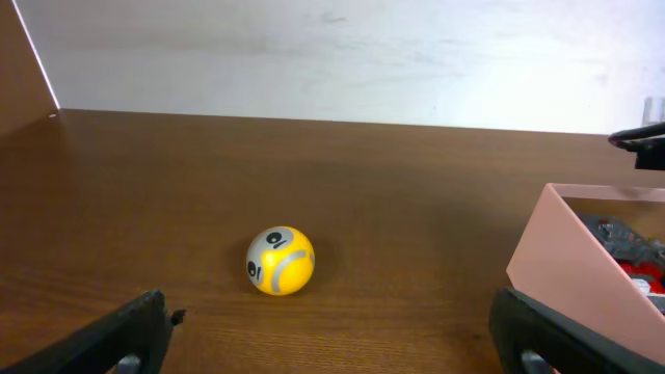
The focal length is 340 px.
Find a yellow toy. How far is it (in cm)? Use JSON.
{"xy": [281, 254], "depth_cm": 27.4}
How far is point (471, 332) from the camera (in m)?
0.272
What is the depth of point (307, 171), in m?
0.472
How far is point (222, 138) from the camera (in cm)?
54.8
